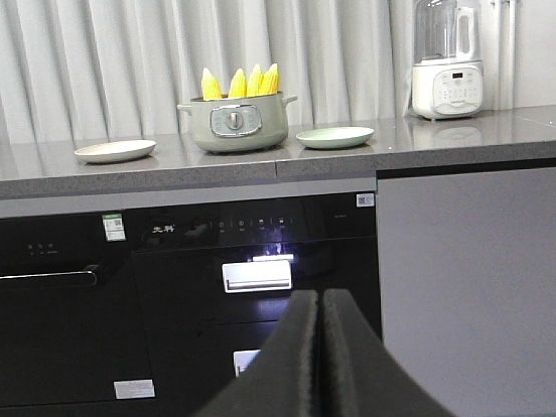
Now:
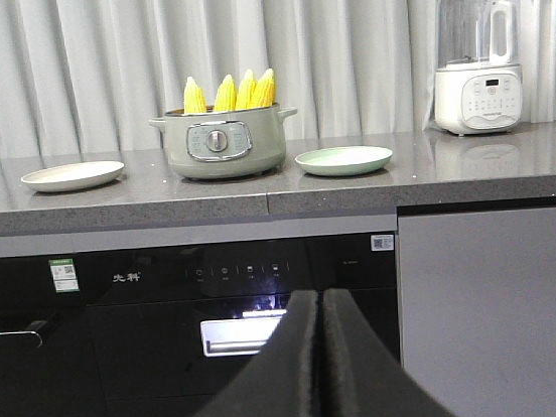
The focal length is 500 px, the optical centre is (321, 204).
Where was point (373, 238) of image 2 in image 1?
[358, 196]
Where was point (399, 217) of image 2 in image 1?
[378, 179]
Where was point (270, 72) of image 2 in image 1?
[275, 66]
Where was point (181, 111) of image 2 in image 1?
[201, 98]
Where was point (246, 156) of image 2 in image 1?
[257, 133]
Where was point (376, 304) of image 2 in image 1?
[360, 249]
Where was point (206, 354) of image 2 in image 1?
[227, 290]
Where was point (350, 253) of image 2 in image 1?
[339, 208]
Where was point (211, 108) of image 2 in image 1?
[225, 95]
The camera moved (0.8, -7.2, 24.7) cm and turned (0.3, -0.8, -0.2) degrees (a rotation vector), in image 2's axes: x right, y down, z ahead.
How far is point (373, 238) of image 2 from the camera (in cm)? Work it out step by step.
Same point in image 1: (358, 196)
Lens distortion: small
Corrected for the turn = (358, 196) rotated by (-0.3, 0.8, 0.2) degrees = (365, 199)
Shift in y = 199 - 238 = -39 px
Pixels from centre = 199 - 204 = -5 px
Depth = (focal length * move down - pixels from centre * move ahead) / shift = (500 * (-7.2) - (-5) * 24.7) / (-39) = (-3600 - (-123.5)) / (-39) = -3476.5 / (-39) = 89.1 cm
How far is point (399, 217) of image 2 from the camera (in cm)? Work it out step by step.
Same point in image 1: (378, 179)
Lens distortion: small
Corrected for the turn = (378, 179) rotated by (-0.3, 0.8, 0.2) degrees = (385, 182)
Shift in y = 182 - 217 = -35 px
Pixels from centre = 182 - 204 = -22 px
Depth = (focal length * move down - pixels from centre * move ahead) / shift = (500 * (-7.2) - (-22) * 24.7) / (-35) = (-3600 - (-543.4)) / (-35) = -3056.6 / (-35) = 87.3 cm
